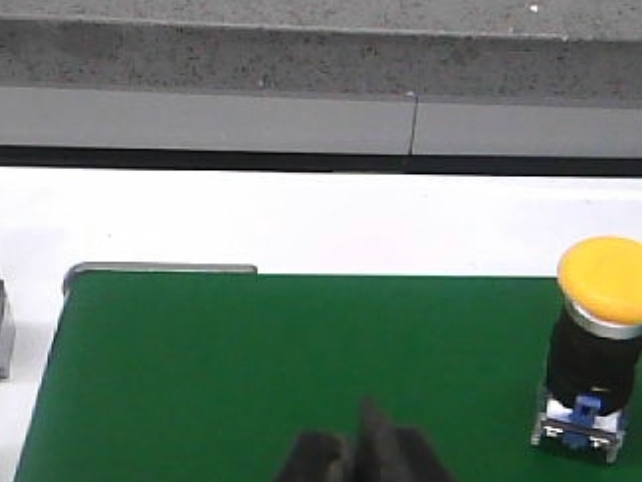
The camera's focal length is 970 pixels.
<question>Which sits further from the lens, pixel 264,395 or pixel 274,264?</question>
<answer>pixel 274,264</answer>
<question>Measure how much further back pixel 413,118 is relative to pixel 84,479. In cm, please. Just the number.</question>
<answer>24.3</answer>
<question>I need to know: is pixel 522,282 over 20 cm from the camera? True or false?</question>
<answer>true</answer>
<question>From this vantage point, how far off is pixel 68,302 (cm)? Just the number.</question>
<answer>39.6</answer>
